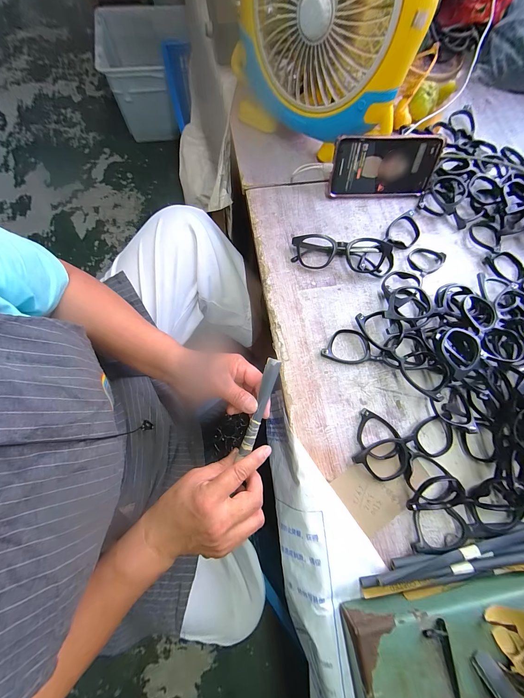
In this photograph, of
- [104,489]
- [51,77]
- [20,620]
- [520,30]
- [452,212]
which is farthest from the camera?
[51,77]

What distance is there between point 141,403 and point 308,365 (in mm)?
245

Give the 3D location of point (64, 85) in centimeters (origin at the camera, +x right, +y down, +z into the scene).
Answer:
(-108.7, -146.1, 141.5)

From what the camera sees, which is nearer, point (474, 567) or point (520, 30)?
point (474, 567)

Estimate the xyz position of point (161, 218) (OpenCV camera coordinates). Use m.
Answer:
(-0.157, -0.205, 0.406)

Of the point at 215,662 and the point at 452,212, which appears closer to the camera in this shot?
the point at 452,212

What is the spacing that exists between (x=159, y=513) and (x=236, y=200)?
0.57 m

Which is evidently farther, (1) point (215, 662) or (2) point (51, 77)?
(2) point (51, 77)

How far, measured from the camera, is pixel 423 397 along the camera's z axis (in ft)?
1.17

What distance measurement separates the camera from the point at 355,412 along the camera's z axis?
1.135 feet

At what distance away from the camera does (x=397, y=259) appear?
0.41 m

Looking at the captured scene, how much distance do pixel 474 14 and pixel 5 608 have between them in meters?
1.08

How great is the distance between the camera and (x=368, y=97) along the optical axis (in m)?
0.34

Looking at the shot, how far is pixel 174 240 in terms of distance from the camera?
15.92 inches

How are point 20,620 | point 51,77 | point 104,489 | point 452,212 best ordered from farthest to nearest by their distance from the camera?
1. point 51,77
2. point 452,212
3. point 104,489
4. point 20,620

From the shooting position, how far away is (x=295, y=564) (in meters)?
0.32

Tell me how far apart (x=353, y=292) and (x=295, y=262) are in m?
0.10

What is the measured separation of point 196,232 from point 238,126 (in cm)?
21.9

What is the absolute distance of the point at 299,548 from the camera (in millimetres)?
316

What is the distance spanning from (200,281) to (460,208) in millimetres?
463

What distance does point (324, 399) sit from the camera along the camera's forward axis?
1.141ft

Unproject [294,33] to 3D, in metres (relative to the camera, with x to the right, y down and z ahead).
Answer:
(0.041, -0.402, 0.328)

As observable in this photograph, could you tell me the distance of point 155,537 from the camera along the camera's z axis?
25.0 centimetres
